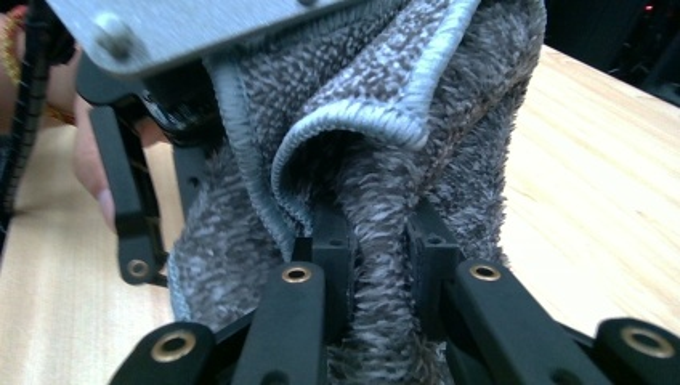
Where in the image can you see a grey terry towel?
(448, 97)

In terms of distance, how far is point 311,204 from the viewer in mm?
93

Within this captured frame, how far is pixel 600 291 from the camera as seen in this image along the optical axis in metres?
0.21

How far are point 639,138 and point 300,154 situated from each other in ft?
1.24

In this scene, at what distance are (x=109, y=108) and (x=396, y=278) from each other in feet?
0.30

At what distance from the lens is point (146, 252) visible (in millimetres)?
102

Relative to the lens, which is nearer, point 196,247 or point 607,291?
point 196,247

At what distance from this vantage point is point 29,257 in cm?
22.3

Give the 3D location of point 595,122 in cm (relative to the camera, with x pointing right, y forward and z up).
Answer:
(25.5, 34.2, 7.0)

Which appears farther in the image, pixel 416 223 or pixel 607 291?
pixel 607 291

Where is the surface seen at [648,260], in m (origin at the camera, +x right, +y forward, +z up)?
(0.205, 0.229, -0.044)

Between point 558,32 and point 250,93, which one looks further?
point 558,32

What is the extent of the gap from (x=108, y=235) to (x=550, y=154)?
0.36 m

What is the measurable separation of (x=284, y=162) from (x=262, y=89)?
2.2 centimetres

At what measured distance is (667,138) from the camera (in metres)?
0.33

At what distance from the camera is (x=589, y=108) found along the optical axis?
360 millimetres

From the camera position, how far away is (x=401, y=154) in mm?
87

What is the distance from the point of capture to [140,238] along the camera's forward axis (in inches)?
4.01
